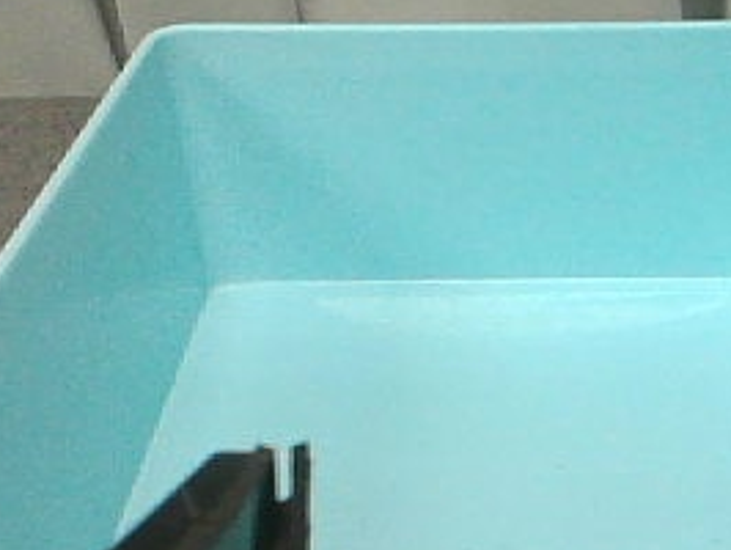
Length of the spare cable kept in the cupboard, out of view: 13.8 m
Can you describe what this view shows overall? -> The view looks into a light turquoise, smooth-sided container that appears empty in the part that can be seen. A dark gripper tip with a narrow slot pokes in from the bottom edge. Behind the container's rim there are pale greyish panels and a patch of brownish surface.
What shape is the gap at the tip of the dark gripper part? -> It is a narrow, upright slot that is open at the top.
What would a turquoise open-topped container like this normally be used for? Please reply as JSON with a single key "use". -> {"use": "holding, storing or carrying items"}
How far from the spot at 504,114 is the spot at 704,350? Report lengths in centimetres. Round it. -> 11
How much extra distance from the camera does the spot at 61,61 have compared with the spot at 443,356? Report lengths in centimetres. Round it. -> 21
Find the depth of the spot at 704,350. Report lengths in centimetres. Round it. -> 45
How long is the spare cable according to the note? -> 13.8 m
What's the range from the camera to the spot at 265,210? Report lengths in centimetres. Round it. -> 49
